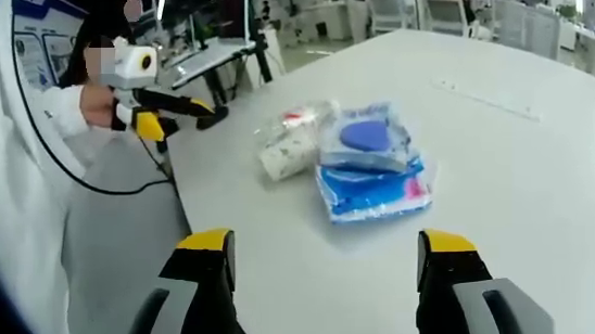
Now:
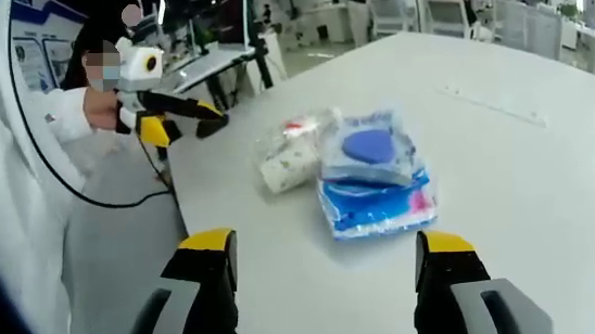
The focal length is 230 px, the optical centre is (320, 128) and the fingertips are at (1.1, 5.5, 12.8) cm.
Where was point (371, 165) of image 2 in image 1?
[368, 152]
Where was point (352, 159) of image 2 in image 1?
[349, 148]
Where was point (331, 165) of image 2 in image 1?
[330, 152]
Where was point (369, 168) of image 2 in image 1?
[366, 154]
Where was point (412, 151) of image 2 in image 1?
[407, 141]
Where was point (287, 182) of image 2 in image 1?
[286, 170]
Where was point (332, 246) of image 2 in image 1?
[330, 230]
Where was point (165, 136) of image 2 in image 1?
[161, 131]
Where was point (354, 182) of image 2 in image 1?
[351, 168]
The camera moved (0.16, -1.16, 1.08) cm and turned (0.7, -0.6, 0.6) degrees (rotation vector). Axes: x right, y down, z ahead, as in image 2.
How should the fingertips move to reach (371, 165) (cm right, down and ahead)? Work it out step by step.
Same point in image 1: (368, 152)
Lens distortion: small
Without the rotation = (368, 152) rotated by (-0.7, 0.6, -0.6) degrees = (371, 154)
Parallax in y = 154 - 165 = -11 px
Pixels from centre = 154 - 128 = 26 px
Depth = (focal length * move down - pixels from centre * move ahead) / parallax = (230 * (-1.16) - 26 * 1.08) / (-11) = (-266.8 - 28.08) / (-11) = -294.88 / (-11) = 26.8 cm
Right of the camera: about 6.1 cm
Down from the camera: about 4.4 cm
From the fingertips = (right, down, depth) - fingertips = (6.1, 4.4, 26.8) - (1.1, 5.5, 12.8) = (5.0, -1.1, 14.0) cm
Between the fingers? no
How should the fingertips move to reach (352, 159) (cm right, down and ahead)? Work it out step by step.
Same point in image 1: (349, 148)
Lens distortion: small
Without the rotation = (349, 148) rotated by (-0.7, 0.6, -0.6) degrees = (352, 151)
Parallax in y = 151 - 159 = -8 px, too small to triangulate
Estimated depth: about 30.5 cm
Right of the camera = (x - centre x) * depth / focal length = (352 - 320) * 30.5 / 230 = 4.2 cm
Down from the camera = (y - centre y) * depth / focal length = (159 - 128) * 30.5 / 230 = 4.1 cm
From the fingertips = (right, down, depth) - fingertips = (4.2, 4.1, 30.5) - (1.1, 5.5, 12.8) = (3.1, -1.4, 17.7) cm
Between the fingers? no
